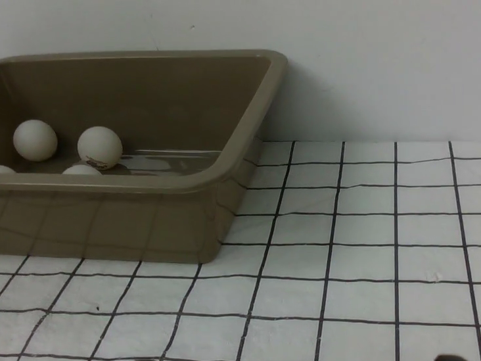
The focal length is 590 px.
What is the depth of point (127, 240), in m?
0.44
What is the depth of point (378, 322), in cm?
38.3
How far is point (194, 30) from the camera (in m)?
0.54
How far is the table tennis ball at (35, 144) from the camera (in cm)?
57.6
